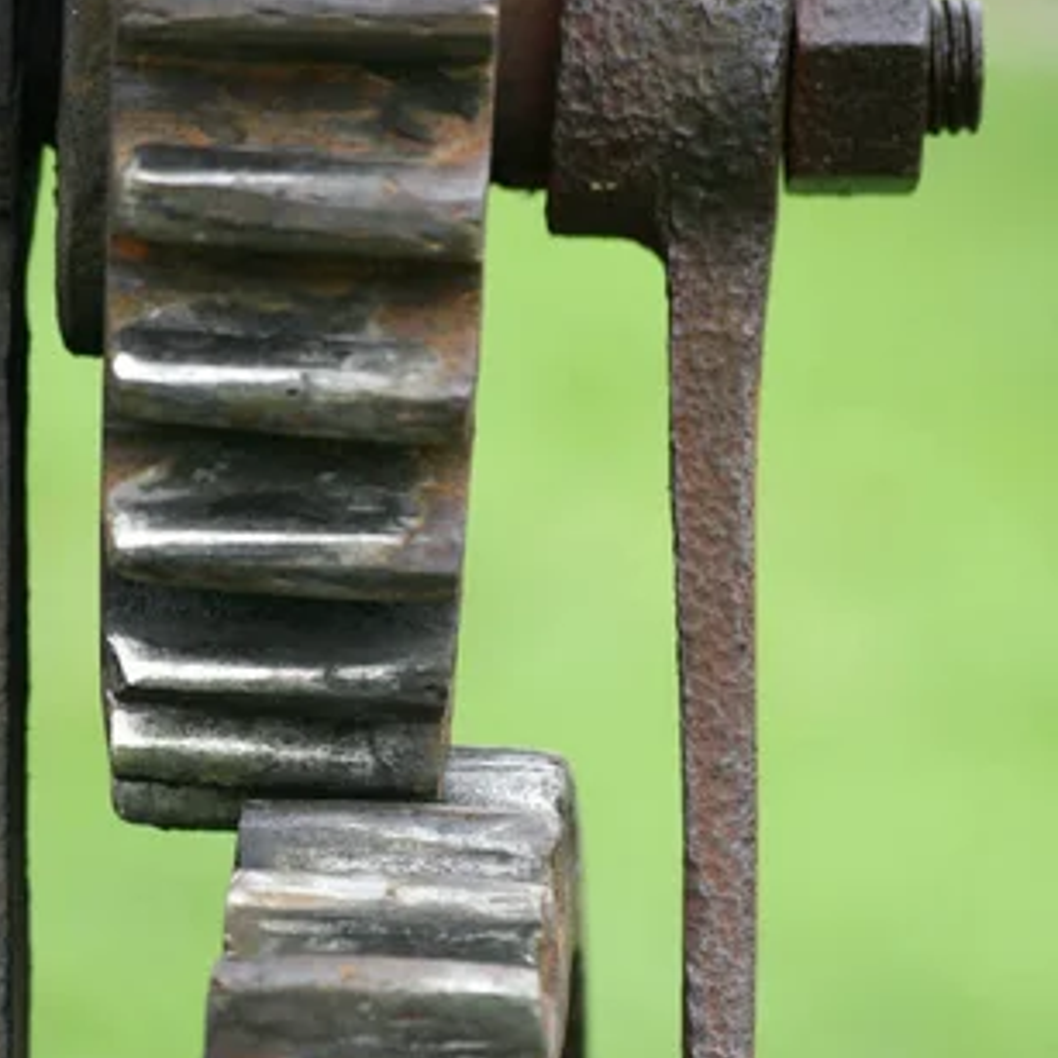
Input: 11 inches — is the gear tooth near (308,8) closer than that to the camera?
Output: No.
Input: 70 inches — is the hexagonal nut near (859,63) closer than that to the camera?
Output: Yes.
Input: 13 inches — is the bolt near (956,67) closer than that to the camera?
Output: No.
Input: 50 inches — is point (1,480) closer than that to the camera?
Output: Yes.
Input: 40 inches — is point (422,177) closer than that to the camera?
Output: Yes.
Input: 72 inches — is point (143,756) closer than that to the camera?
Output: Yes.
